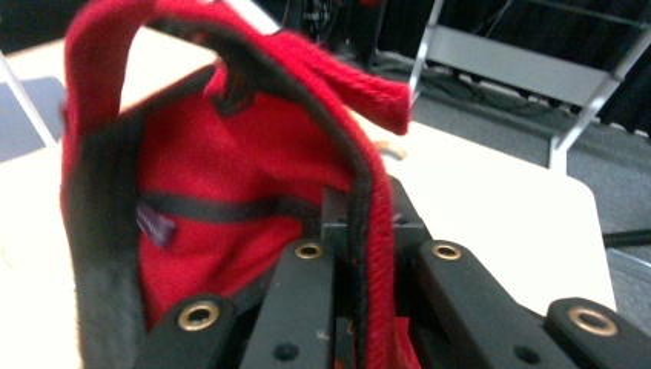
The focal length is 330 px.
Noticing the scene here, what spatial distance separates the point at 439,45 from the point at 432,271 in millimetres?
1714

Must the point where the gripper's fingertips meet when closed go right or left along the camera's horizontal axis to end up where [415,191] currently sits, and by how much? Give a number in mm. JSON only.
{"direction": "right", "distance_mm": 93}

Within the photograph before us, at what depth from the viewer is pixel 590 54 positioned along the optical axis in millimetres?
1594

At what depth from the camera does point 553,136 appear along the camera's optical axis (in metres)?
1.68

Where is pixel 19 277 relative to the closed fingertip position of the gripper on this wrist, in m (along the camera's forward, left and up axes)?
(0.141, 0.242, -0.065)

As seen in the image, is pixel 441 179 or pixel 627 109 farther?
pixel 627 109

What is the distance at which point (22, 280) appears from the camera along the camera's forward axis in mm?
252

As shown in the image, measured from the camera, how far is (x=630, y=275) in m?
1.07

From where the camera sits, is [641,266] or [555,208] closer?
[555,208]

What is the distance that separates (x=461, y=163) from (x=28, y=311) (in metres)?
0.45

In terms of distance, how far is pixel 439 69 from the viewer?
1.97 m

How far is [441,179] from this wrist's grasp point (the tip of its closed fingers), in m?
0.31

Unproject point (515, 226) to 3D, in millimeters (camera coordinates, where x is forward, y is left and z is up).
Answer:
(355, -203, -46)

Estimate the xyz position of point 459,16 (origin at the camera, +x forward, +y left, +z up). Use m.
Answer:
(1.712, -0.696, 0.866)

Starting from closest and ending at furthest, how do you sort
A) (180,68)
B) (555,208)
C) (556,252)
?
(556,252), (555,208), (180,68)

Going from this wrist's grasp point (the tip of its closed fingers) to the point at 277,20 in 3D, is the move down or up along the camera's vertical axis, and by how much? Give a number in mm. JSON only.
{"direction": "up", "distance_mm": 777}

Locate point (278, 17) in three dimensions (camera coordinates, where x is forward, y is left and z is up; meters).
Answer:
(1.563, 0.218, 0.781)

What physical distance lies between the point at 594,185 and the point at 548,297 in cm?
148.3

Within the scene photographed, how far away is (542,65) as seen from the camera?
1407 millimetres

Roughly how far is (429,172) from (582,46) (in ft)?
5.74

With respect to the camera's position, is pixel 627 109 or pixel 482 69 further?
pixel 627 109

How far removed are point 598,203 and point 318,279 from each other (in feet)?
5.52

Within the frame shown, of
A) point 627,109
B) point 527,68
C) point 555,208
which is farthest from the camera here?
point 627,109

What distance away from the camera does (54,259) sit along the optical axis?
267mm

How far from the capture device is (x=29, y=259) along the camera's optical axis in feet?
0.87

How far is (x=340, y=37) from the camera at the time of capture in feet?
6.63

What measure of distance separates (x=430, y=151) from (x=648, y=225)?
55.67 inches
